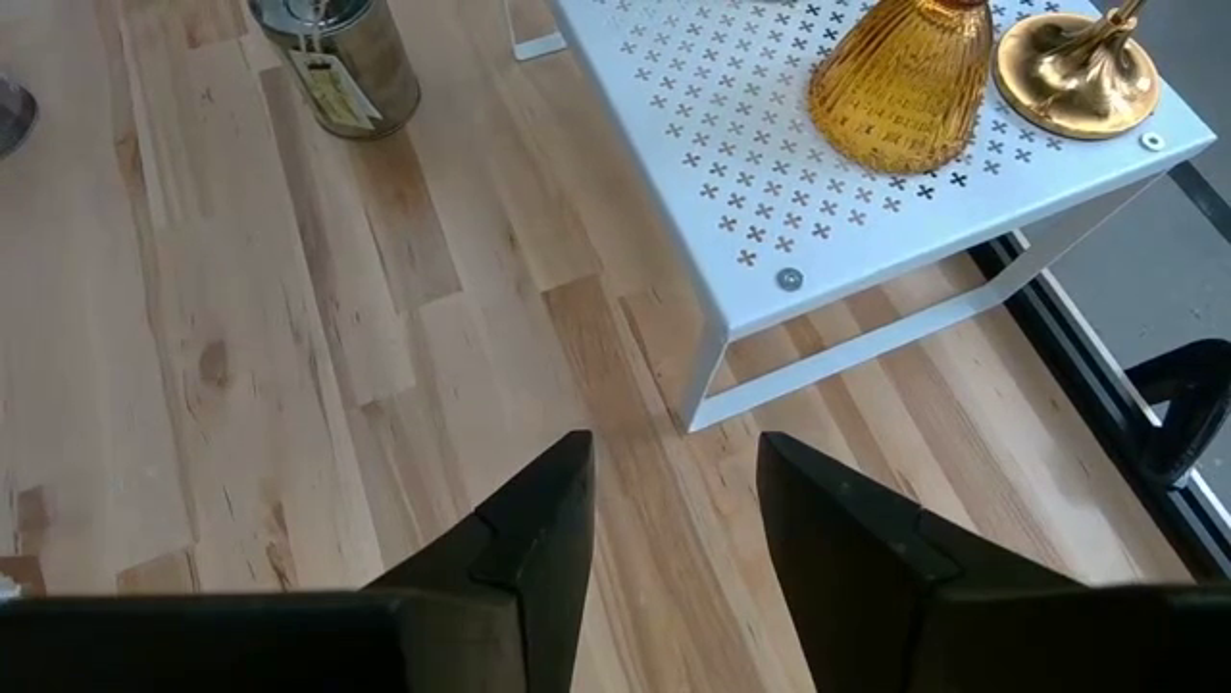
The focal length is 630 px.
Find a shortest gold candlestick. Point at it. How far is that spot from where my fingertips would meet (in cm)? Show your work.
Where the fingertips would meet: at (689, 457), depth ≈ 10.9 cm
Shortest gold candlestick: at (1080, 79), depth ≈ 25.4 cm
Ahead = object depth - fingertip depth = 25.4 - 10.9 = 14.5 cm
Right of the fingertips ≈ 17.4 cm
Down from the fingertips ≈ -12.9 cm
Total distance = √(ahead² + right² + down²) = √(14.5² + 17.4² + (-12.9)²) = 26.1 cm
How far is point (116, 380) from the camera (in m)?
0.369
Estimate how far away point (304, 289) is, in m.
0.395
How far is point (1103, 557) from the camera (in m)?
0.347
